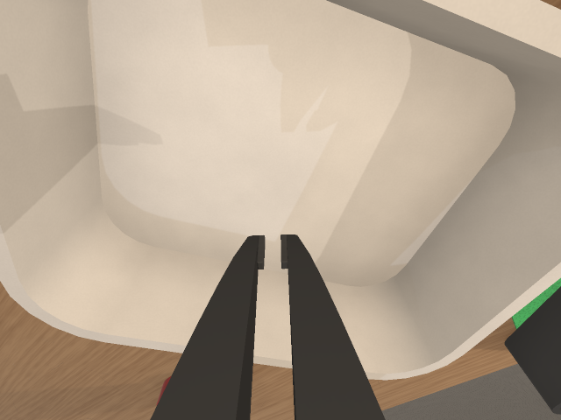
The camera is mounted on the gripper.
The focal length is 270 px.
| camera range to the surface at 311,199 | 0.17 m. |
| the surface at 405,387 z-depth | 0.32 m. |
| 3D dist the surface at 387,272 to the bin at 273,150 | 0.13 m. |
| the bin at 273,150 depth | 0.15 m. |
